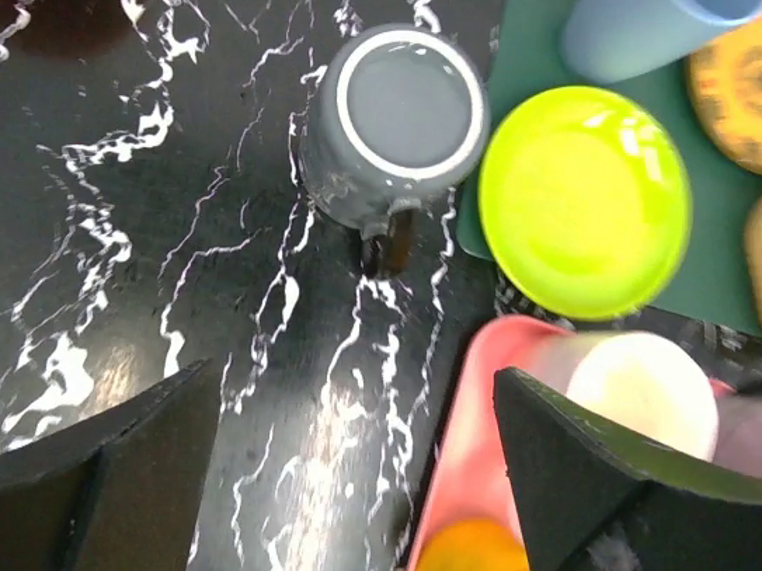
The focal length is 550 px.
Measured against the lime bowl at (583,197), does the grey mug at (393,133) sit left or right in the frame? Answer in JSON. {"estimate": "left"}
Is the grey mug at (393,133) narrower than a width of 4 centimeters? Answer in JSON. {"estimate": false}
